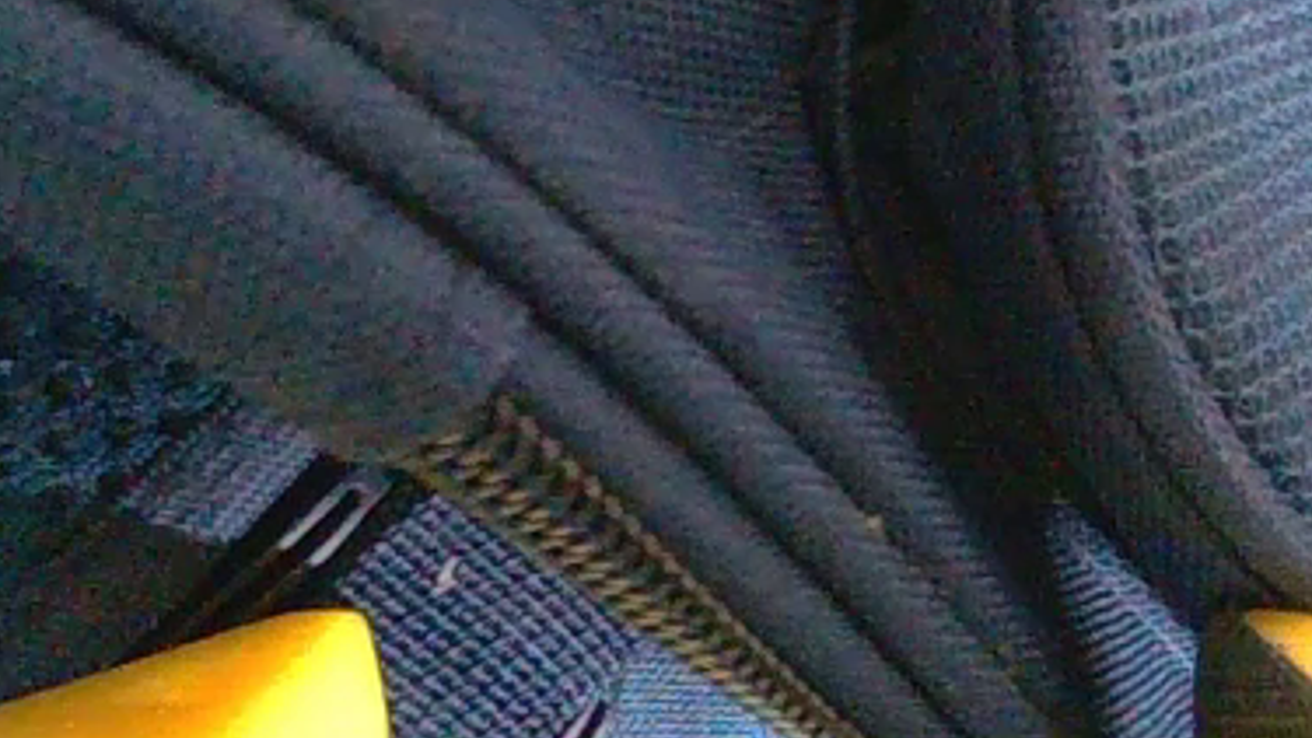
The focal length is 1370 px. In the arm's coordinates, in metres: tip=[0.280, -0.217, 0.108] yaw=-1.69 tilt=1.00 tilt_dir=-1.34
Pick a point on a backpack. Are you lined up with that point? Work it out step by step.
Backpack: at (799, 43)
Where the gripper would land if lowered vertically: (811, 668)
Offset right in the picture ≈ 0.006 m
Offset up in the picture ≈ 0.042 m
Picture right, in the arm's axes = (cos(yaw), sin(yaw)) = (cos(-1.69), sin(-1.69)) = (-0.119, -0.993)
Picture up, in the arm's axes = (-sin(yaw), cos(yaw)) = (0.993, -0.119)
Move = offset right · picture right + offset up · picture up = 0.006 · (-0.119, -0.993) + 0.042 · (0.993, -0.119) = (0.041, -0.011) m
Goal = tip + move = (0.280, -0.217) + (0.041, -0.011) = (0.321, -0.228) m
Distance to move = √(0.041² + (-0.011)²) = 0.042 m
Lined up (within 0.02 m)? 0.042 ≥ 0.02, so no
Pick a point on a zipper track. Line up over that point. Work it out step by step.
Zipper track: at (498, 466)
Where the gripper would land if lowered vertically: (811, 668)
Offset right in the picture ≈ -0.026 m
Offset up in the picture ≈ 0.022 m
Picture right, in the arm's axes = (cos(yaw), sin(yaw)) = (cos(-1.69), sin(-1.69)) = (-0.119, -0.993)
Picture up, in the arm's axes = (-sin(yaw), cos(yaw)) = (0.993, -0.119)
Move = offset right · picture right + offset up · picture up = -0.026 · (-0.119, -0.993) + 0.022 · (0.993, -0.119) = (0.025, 0.023) m
Goal = tip + move = (0.280, -0.217) + (0.025, 0.023) = (0.305, -0.194) m
Distance to move = √(0.025² + 0.023²) = 0.034 m
Lined up before the move (within 0.02 m)? 0.034 ≥ 0.02, so no
